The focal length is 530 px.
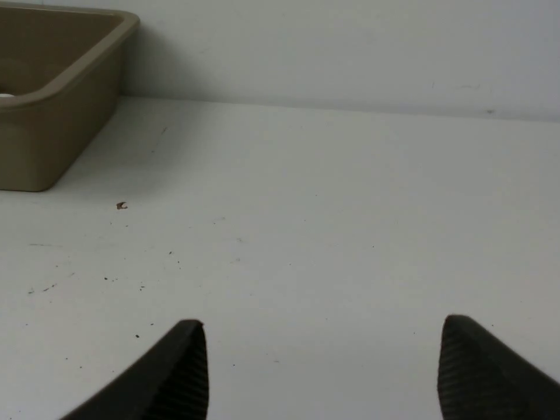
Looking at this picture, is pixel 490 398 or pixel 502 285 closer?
pixel 490 398

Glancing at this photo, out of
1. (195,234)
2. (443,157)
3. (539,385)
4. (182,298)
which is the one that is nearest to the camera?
(539,385)

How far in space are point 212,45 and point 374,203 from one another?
25.8cm

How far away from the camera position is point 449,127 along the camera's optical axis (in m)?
0.569

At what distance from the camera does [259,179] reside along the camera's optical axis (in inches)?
18.60

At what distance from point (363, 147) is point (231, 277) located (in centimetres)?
22.8

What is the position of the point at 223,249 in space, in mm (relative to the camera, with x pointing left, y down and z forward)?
(41, 29, 388)

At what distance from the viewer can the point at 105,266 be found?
37.2cm

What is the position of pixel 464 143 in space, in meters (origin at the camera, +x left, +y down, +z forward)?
(-0.190, -0.069, 0.538)

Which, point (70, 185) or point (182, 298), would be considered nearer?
point (182, 298)

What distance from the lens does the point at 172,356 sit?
0.097 meters

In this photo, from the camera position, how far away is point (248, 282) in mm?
358

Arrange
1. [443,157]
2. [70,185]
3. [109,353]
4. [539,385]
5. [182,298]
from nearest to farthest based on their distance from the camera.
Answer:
[539,385] < [109,353] < [182,298] < [70,185] < [443,157]

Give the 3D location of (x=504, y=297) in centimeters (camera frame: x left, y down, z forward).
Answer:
(-15.2, 6.0, 35.1)

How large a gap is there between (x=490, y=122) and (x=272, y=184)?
0.276 m

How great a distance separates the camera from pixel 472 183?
474mm

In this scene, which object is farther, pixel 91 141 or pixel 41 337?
pixel 91 141

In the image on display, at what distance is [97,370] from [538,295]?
11.18 inches

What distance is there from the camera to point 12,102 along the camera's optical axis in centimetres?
37.0

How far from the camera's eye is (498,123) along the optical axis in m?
0.581

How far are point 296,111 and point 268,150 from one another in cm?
9.6

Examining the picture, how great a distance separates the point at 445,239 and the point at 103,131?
0.353 meters

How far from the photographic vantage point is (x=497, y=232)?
0.414 meters
